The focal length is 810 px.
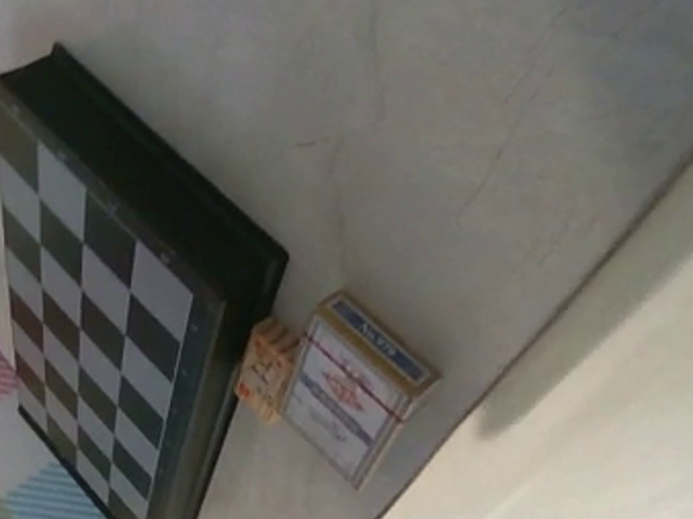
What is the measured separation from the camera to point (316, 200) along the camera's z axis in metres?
0.341

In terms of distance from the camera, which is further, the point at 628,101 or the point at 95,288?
the point at 95,288

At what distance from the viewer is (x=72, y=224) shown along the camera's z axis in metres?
0.413

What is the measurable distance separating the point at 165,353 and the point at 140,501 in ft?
0.612

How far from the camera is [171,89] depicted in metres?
0.374

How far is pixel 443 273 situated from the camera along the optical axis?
31.2cm

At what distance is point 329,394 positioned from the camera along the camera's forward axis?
14.38 inches

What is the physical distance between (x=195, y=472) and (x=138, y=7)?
0.948ft

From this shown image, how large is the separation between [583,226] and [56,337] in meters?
0.363

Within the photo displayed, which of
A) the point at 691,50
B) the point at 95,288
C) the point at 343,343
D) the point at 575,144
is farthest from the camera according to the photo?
the point at 95,288

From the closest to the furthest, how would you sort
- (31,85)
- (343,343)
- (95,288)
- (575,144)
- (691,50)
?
(691,50) < (575,144) < (343,343) < (31,85) < (95,288)

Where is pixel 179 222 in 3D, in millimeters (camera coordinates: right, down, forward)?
(-77, -17, 366)

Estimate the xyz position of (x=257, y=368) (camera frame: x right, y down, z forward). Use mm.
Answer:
(-46, 56, 406)

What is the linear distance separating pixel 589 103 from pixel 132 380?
1.006 ft

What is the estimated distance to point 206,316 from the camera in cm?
36.2

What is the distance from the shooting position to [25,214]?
0.450 meters

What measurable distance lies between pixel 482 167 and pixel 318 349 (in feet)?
0.389

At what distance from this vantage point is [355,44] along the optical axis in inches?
11.45

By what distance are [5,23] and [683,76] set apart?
0.373 metres

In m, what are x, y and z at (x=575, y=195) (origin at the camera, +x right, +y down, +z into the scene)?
(0.069, -0.019, 0.261)

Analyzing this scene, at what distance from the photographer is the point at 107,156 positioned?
1.249ft

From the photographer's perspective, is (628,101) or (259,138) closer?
(628,101)

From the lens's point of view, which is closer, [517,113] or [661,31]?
[661,31]
